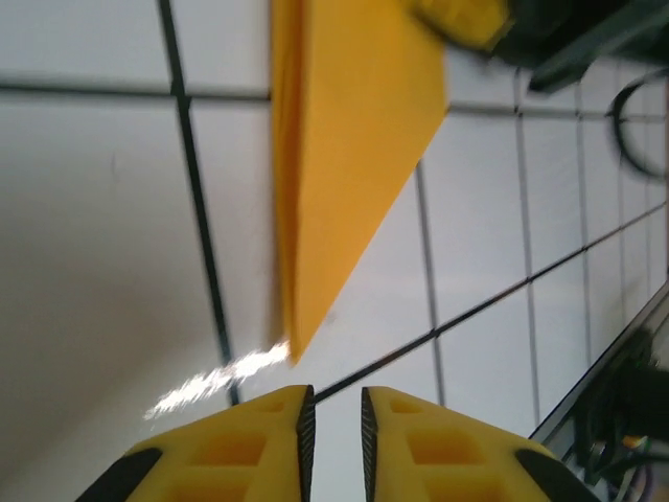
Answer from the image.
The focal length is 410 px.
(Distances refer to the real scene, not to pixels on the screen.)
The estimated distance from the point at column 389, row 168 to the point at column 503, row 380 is 14.8 centimetres.
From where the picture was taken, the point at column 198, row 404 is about 11.4 centimetres away.
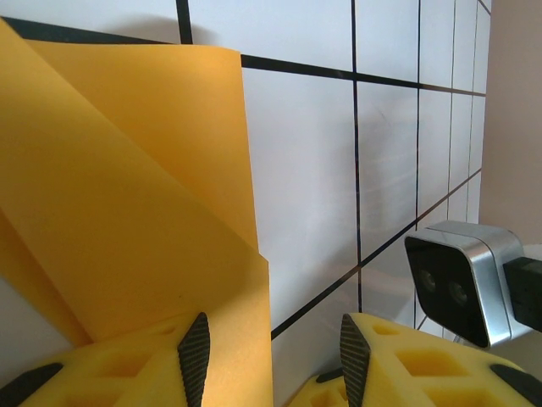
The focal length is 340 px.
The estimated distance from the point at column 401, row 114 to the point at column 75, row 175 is 20.2 centimetres.
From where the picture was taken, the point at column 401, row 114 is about 21.7 centimetres away.
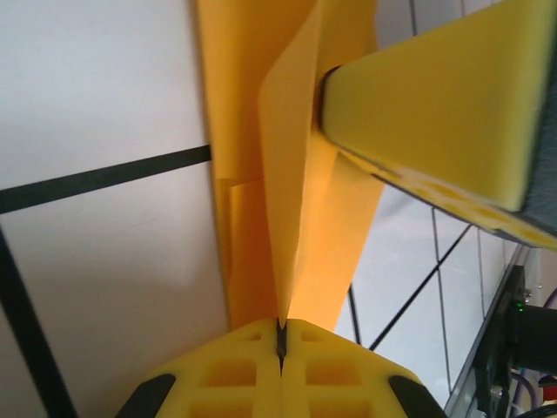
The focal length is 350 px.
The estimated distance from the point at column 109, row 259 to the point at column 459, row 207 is 8.1 centimetres.
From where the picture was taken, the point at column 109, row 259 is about 7.1 centimetres away.
